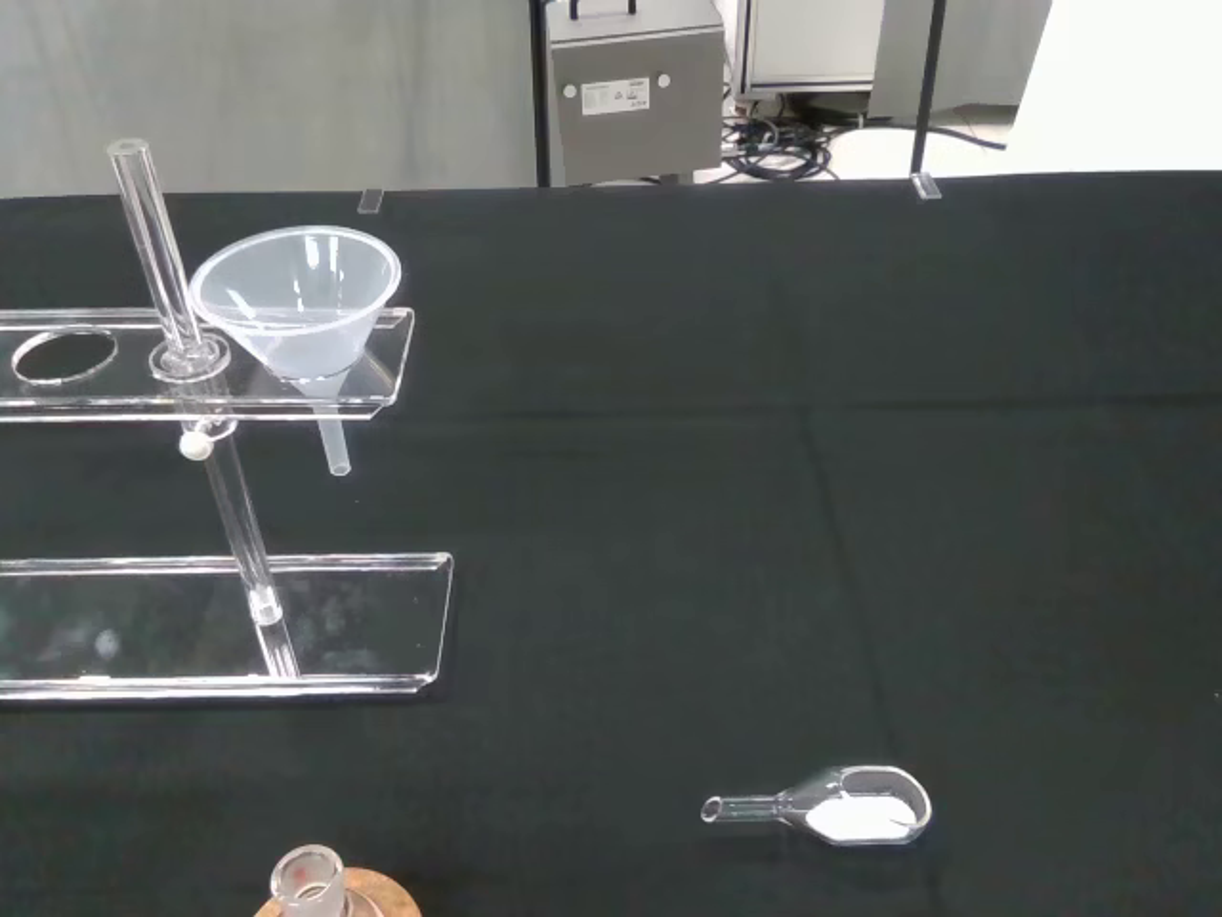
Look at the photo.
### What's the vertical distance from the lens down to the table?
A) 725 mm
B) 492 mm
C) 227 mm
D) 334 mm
B

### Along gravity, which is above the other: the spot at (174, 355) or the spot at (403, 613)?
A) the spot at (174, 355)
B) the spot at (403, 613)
A

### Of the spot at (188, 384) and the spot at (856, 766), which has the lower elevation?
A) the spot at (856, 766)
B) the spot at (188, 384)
A

